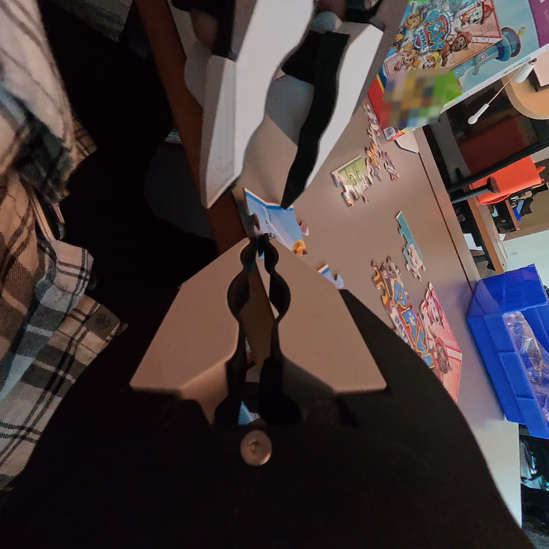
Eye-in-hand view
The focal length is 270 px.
Of the blue plastic bin at (504,334) and the spot at pixel (54,523), the more remote from the camera is the blue plastic bin at (504,334).
Of the spot at pixel (383,531) and the orange chair at (507,180), the one with the larger depth is the orange chair at (507,180).
Of the spot at pixel (440,367) and the spot at pixel (69,373), the one nearer the lens is the spot at pixel (69,373).
